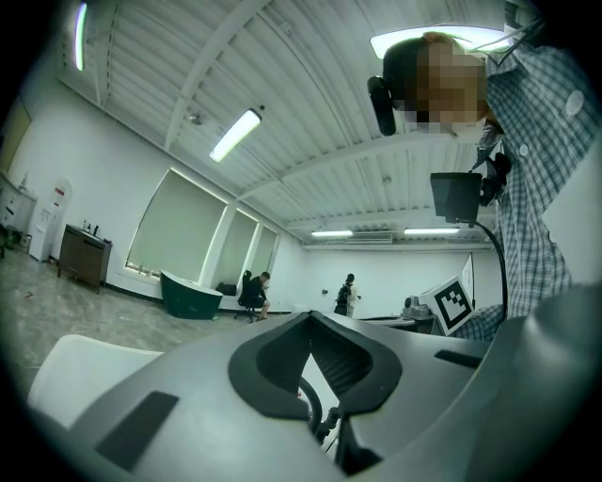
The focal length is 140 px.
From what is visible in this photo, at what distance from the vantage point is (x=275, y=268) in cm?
458.4

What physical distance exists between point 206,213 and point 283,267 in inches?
116.73

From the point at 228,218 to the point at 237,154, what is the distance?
1.76 m

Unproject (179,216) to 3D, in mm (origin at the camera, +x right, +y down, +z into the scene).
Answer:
(-2839, -519, 2549)

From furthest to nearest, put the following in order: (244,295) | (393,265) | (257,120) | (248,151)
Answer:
1. (393,265)
2. (244,295)
3. (248,151)
4. (257,120)

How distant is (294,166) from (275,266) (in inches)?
126.75

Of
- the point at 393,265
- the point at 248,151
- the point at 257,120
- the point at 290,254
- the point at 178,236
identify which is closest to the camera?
the point at 257,120

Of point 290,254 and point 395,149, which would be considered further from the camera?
point 290,254

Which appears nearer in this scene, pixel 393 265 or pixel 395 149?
pixel 395 149

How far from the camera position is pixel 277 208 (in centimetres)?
403.8

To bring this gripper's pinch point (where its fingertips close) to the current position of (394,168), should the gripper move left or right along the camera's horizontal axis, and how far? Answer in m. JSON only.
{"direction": "right", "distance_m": 1.473}

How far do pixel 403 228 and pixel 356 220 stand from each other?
1464 mm

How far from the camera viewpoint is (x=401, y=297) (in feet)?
11.53

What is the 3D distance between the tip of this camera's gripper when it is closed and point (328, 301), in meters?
5.00

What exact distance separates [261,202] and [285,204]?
72.1 centimetres

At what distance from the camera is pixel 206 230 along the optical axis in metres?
3.07

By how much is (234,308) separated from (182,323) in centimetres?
164.5

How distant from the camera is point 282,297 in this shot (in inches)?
186.83

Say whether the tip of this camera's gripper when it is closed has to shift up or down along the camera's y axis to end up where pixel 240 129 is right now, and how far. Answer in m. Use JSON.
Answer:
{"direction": "up", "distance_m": 1.468}

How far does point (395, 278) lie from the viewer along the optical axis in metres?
3.79

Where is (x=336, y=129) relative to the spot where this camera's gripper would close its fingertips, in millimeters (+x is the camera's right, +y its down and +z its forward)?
(422, -1600, 1552)

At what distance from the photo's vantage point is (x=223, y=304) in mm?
3144

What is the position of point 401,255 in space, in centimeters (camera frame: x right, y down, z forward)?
(297.3, 48.4, 390.8)

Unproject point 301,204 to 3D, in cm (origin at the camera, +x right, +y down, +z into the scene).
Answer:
(-10.1, -90.7, 356.6)

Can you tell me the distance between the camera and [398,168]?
197.5 cm

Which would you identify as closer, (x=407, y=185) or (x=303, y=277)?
(x=407, y=185)

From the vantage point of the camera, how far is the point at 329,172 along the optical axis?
2451 millimetres
